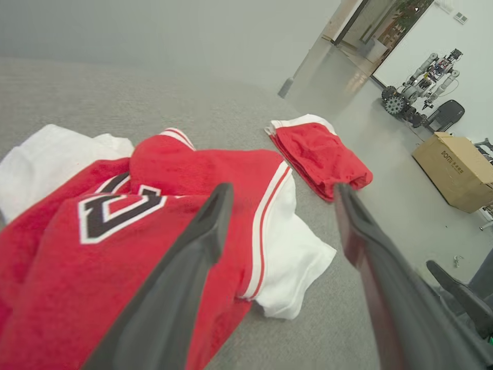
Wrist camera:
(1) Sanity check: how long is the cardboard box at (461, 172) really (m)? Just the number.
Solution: 0.680
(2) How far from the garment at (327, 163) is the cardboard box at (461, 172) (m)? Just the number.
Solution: 1.980
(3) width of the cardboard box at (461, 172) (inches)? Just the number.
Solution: 17.3
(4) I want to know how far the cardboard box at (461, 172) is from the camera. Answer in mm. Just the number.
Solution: 1858
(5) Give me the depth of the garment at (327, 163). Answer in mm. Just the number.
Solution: 389
